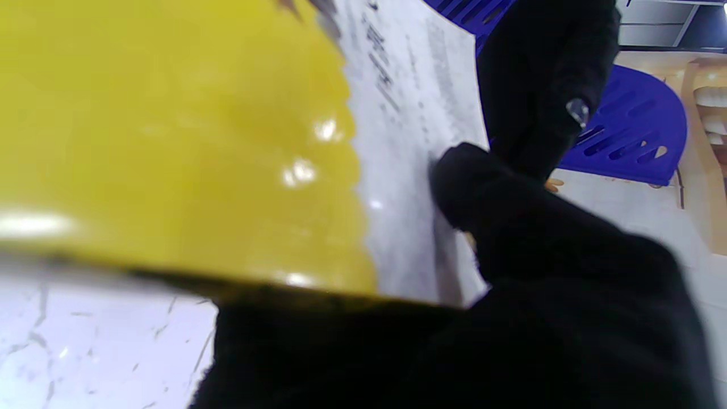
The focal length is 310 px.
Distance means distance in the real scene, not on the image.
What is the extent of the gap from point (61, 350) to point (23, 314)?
0.03 metres

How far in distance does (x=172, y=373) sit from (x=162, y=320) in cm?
4.2

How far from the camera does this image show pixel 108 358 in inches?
6.39

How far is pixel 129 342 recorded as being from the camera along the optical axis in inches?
6.77

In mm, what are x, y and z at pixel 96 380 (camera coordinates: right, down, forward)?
(-134, 91, 158)

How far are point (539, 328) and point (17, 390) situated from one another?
200 mm

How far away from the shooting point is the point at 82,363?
0.494 feet

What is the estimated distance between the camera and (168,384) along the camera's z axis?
20.1cm

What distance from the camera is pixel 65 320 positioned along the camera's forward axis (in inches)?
5.58

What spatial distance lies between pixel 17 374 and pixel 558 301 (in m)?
0.20

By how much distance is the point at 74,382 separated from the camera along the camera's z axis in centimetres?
14.9

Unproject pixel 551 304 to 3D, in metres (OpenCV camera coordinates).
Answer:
(0.033, 0.017, 0.051)

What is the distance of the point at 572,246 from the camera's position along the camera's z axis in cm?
6.3

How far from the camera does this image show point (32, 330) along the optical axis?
0.430 ft

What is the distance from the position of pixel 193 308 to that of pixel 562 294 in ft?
0.72

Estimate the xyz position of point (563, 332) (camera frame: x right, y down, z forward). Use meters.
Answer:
(0.032, 0.020, 0.047)

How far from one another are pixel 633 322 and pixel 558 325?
0.040 feet

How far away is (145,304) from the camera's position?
0.18 metres
